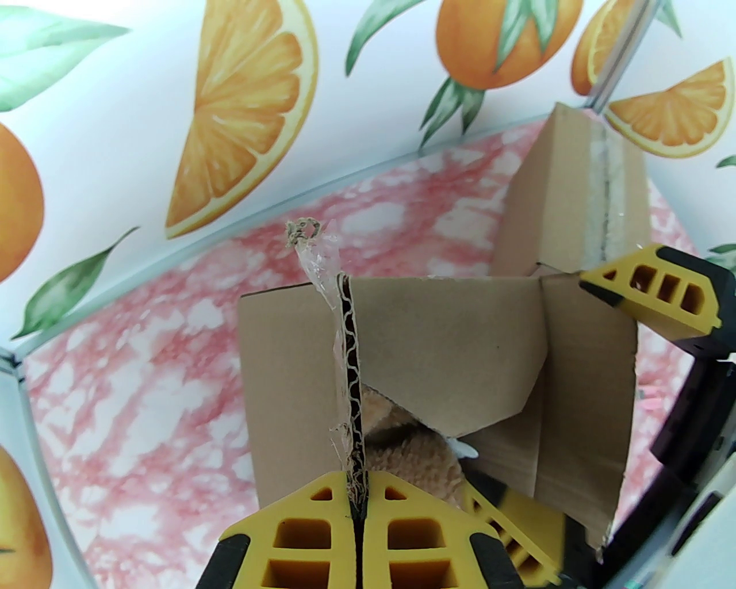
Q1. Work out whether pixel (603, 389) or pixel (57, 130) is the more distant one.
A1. Farther: pixel (57, 130)

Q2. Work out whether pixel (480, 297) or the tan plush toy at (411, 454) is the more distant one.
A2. Farther: the tan plush toy at (411, 454)

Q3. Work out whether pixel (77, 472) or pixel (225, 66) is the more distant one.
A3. Farther: pixel (77, 472)

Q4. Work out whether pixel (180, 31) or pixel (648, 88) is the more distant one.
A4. Farther: pixel (648, 88)

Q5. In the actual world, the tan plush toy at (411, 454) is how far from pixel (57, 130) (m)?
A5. About 0.385 m.

